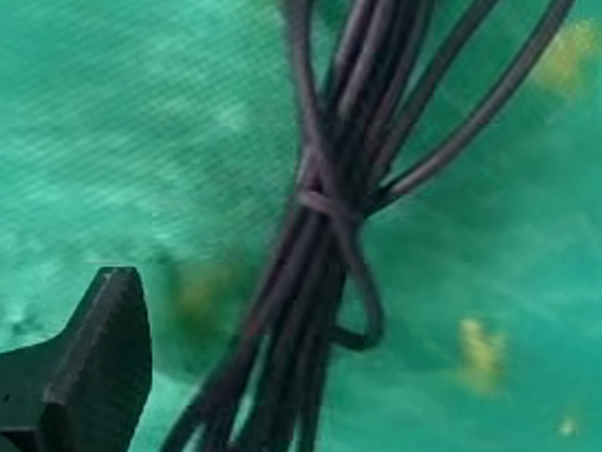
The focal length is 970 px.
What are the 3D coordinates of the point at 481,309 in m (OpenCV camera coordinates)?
(0.034, 0.016, 0.180)

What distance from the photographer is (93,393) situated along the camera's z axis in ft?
0.412

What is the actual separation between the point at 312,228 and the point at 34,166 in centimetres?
4.6

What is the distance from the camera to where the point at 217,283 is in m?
0.170

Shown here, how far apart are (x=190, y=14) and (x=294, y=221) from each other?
0.124 ft

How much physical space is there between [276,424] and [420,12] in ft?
0.245

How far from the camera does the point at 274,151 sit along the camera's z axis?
16.6 cm

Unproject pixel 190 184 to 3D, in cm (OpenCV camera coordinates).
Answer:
(-1.8, -0.7, 16.5)

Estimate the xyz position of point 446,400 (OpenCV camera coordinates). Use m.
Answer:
(0.028, 0.033, 0.183)

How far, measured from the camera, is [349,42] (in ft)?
0.511

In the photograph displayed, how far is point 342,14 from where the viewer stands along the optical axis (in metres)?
0.163

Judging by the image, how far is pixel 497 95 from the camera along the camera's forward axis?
0.171m

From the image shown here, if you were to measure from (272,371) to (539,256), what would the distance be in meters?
0.055

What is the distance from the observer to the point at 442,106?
0.169 metres

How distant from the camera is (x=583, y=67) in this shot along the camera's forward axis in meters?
0.172

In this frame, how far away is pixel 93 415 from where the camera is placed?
0.125 meters
